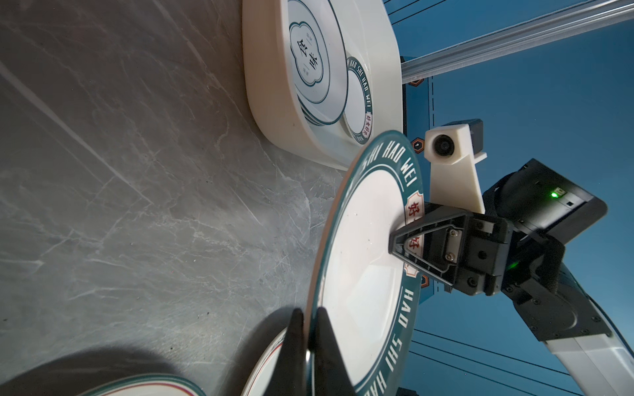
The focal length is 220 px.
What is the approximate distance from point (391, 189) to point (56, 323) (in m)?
0.244

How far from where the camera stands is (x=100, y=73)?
0.165 m

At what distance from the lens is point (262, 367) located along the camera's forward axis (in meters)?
0.274

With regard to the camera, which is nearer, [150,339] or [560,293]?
[150,339]

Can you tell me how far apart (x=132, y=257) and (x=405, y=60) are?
779mm

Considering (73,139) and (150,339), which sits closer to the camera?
(73,139)

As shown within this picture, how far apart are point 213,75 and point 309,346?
256 mm

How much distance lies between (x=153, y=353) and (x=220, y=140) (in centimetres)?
19.4

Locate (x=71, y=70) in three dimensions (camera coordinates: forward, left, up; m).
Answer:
(0.153, 0.163, 0.080)

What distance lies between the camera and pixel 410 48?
0.612m

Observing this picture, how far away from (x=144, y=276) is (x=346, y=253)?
170 mm

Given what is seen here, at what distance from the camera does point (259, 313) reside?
0.945 feet

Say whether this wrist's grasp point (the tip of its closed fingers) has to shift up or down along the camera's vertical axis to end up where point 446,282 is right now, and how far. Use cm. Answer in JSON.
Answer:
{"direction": "down", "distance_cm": 2.3}

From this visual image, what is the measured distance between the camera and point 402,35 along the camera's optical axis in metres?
0.562

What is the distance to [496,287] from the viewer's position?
0.193m

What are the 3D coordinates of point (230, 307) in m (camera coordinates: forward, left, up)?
(0.252, 0.089, -0.119)

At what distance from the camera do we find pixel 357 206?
0.135 metres

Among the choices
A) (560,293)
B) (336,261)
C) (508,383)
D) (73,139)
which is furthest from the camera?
(508,383)

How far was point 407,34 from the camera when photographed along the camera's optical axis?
21.98 inches

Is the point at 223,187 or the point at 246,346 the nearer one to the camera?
the point at 223,187

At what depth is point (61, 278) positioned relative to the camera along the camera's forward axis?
14.7 cm

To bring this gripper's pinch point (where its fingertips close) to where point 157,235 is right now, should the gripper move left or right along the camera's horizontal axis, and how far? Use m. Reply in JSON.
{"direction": "left", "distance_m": 0.131}

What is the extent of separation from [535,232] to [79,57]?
0.409m

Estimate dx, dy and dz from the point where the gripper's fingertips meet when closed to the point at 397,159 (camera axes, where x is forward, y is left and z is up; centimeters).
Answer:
(6.9, -6.6, 7.5)

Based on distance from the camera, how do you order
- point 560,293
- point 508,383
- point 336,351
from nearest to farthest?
point 336,351 → point 560,293 → point 508,383

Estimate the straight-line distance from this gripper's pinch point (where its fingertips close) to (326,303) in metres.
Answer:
0.023

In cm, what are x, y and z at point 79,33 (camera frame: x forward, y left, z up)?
(15.6, 16.1, 10.6)
